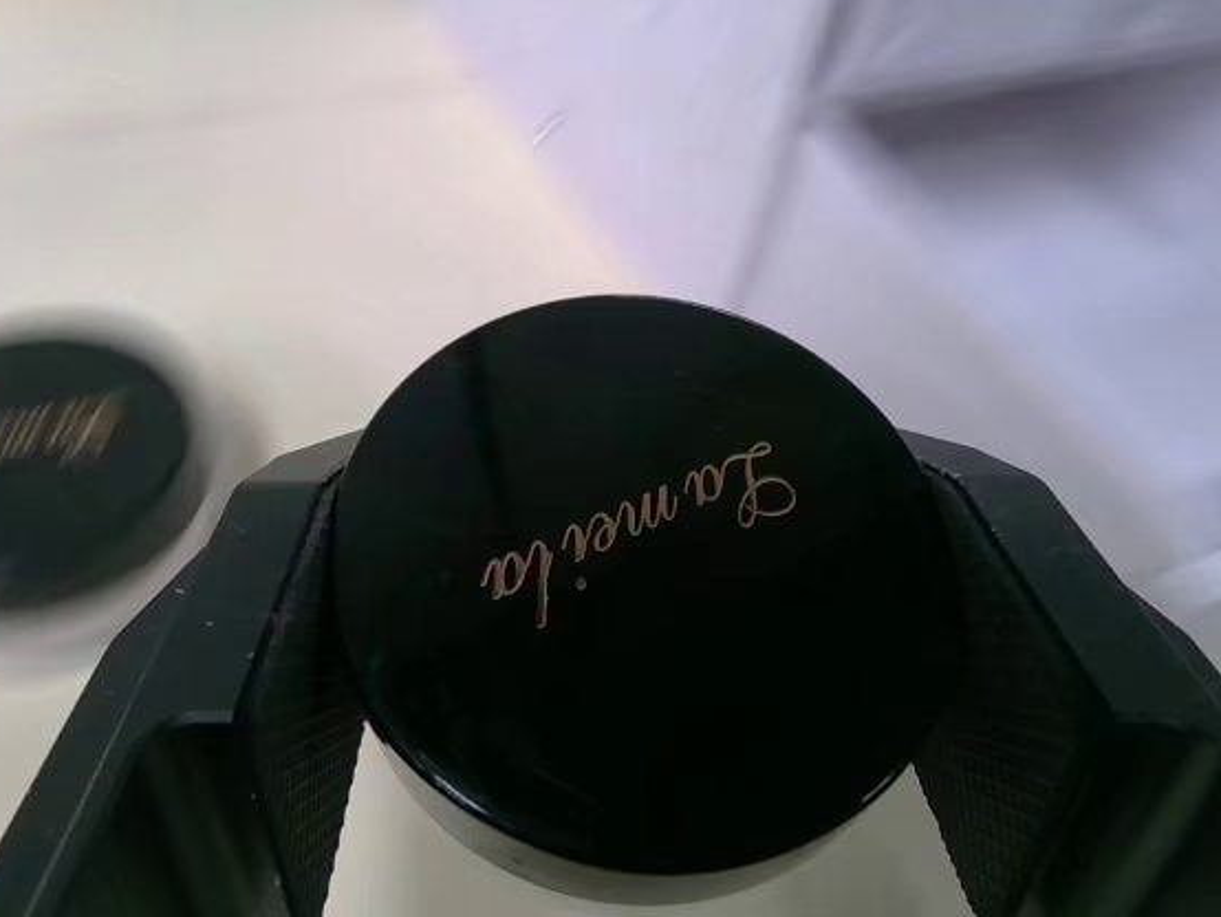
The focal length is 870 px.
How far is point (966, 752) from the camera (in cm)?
7.0
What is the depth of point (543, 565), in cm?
6.9
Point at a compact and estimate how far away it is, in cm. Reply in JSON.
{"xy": [644, 574], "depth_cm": 6.9}
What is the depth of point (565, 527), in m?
0.07
